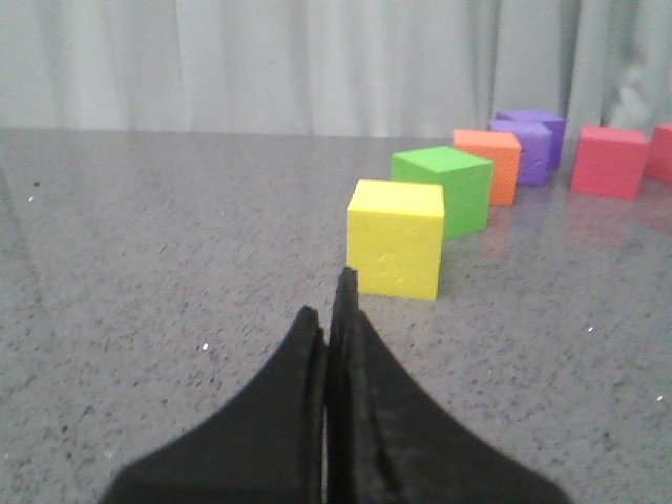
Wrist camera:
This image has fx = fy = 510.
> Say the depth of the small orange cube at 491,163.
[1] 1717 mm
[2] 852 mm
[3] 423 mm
[3]
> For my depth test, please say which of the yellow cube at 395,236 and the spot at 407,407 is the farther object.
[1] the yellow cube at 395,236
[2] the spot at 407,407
[1]
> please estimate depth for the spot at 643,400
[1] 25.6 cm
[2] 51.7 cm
[1]
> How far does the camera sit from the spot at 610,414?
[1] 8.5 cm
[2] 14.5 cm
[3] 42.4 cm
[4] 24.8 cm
[4]
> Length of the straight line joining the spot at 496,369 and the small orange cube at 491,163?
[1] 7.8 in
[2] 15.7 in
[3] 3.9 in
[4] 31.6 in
[1]
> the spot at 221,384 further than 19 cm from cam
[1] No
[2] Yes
[2]
